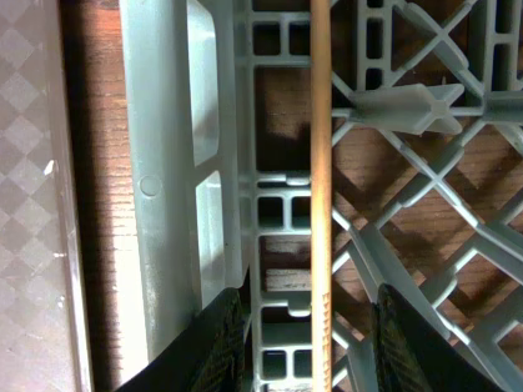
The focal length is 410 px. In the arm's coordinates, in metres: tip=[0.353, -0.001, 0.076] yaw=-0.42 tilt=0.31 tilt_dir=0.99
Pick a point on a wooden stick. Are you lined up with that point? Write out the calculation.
Wooden stick: pixel (325, 197)
Where the gripper would land: (292, 239)
Error right in the picture ≈ 0.012 m
Error up in the picture ≈ 0.018 m
Picture right, in the arm's axes = (cos(yaw), sin(yaw)) = (cos(-0.42), sin(-0.42)) = (0.913, -0.408)
Picture up, in the arm's axes = (-sin(yaw), cos(yaw)) = (0.408, 0.913)
Move = error right × picture right + error up × picture up = 0.012 × (0.913, -0.408) + 0.018 × (0.408, 0.913) = (0.018, 0.012) m
New position = tip + move = (0.353, -0.001) + (0.018, 0.012) = (0.371, 0.011) m
Length of the move = √(0.018² + 0.012²) = 0.022 m
Lined up (within 0.02 m)? 0.022 ≥ 0.02, so no
